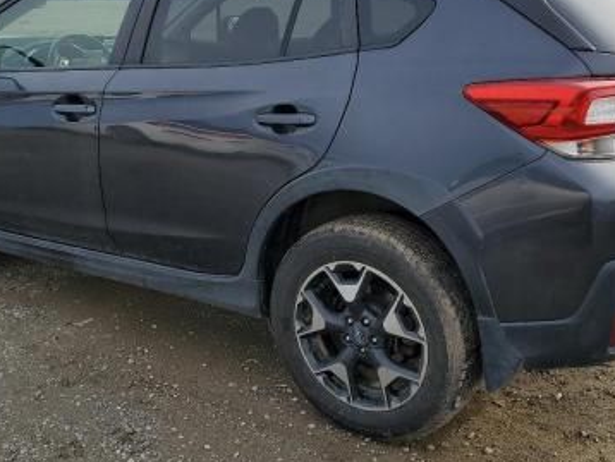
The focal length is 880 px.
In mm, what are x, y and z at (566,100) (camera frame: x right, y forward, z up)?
(730, 2476, 370)

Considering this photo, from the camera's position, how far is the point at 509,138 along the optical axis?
2540 mm

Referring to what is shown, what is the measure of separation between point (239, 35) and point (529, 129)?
1.16 m

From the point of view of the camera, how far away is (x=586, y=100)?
8.10 feet

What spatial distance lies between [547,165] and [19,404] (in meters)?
2.11

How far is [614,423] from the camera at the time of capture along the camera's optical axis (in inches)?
124

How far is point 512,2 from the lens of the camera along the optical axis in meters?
2.63

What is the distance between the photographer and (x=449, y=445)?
3.04m

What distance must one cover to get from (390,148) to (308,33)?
0.55m

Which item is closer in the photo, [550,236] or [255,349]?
[550,236]

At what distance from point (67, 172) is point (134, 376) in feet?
2.89

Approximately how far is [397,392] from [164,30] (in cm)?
162

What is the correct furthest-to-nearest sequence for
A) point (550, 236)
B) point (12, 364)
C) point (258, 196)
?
point (12, 364) → point (258, 196) → point (550, 236)

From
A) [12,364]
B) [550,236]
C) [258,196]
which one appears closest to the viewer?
[550,236]

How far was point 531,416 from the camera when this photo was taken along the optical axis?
321 cm

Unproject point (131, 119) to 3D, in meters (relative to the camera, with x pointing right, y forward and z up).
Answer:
(-0.68, 3.32, 0.43)

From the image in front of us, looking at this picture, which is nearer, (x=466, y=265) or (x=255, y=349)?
(x=466, y=265)

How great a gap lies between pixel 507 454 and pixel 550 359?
1.56 feet

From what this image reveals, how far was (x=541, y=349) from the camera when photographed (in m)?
2.66

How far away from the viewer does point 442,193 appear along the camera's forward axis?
265cm

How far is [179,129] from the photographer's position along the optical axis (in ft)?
10.5

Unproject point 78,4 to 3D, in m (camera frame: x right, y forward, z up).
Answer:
(-1.00, 3.72, 0.99)

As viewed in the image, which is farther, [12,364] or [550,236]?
[12,364]
